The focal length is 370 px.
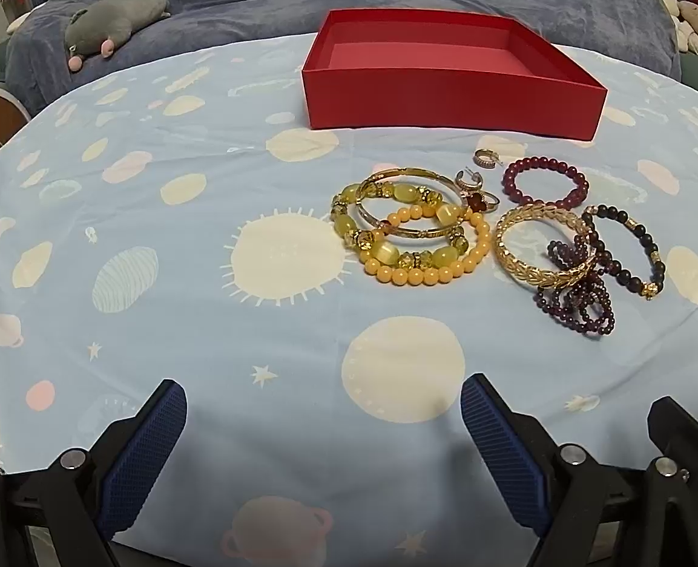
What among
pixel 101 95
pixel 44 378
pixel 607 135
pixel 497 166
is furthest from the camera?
pixel 101 95

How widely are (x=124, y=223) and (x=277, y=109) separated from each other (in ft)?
0.541

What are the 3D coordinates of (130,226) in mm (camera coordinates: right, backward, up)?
(-143, -214, 37)

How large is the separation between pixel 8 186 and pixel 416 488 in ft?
1.594

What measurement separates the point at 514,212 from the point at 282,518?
18.8 centimetres

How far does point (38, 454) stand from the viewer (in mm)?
120

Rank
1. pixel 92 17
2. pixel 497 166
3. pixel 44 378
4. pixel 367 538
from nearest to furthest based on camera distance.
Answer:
pixel 367 538
pixel 44 378
pixel 497 166
pixel 92 17

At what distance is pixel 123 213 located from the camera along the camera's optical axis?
0.224 meters

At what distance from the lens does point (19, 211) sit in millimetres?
246

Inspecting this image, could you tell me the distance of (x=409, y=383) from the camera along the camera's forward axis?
0.475 feet

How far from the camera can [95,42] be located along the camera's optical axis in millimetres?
754

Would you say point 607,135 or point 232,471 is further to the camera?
point 607,135

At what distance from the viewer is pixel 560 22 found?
0.731m

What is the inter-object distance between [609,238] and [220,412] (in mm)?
231

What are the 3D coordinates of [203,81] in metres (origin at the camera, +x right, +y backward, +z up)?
(-0.168, -0.367, 0.238)

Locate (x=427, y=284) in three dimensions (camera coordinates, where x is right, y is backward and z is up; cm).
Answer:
(3.7, -17.3, -0.1)

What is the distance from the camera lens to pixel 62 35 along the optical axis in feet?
2.353

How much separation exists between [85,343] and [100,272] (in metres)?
0.051

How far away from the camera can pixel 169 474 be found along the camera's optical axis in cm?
12.3

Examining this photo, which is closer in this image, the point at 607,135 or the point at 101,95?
the point at 607,135

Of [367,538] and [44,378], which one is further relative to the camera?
[44,378]

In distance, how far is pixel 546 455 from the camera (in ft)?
0.233

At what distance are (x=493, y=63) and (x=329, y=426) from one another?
0.421 meters
